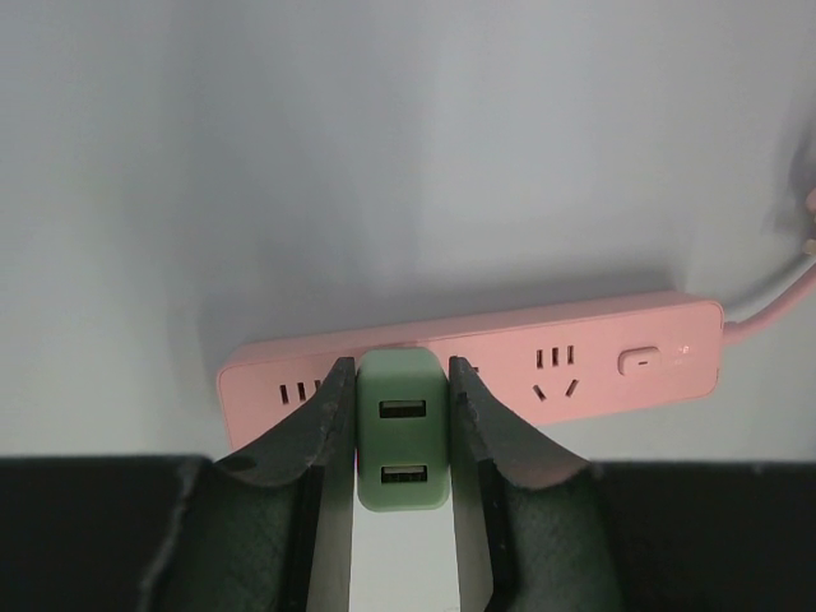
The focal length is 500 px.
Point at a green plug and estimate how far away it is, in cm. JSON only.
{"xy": [400, 381], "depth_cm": 12.3}
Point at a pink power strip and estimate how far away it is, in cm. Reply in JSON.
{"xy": [565, 362], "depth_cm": 19.5}
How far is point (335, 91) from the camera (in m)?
0.179
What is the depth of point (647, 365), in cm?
19.9
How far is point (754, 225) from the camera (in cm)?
22.0
